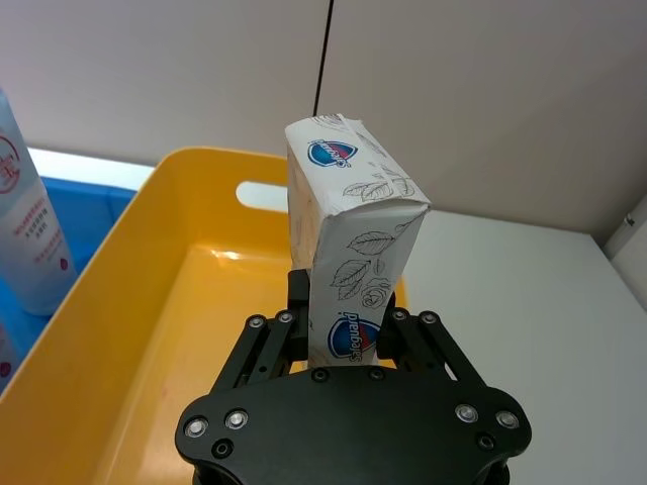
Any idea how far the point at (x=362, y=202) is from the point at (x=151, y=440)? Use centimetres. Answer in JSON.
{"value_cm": 26.0}
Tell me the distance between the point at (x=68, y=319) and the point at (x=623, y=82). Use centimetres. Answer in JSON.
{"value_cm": 54.3}
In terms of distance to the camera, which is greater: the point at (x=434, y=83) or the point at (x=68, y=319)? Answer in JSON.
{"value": "point at (x=434, y=83)"}
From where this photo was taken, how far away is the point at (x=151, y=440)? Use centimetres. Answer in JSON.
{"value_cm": 27.9}
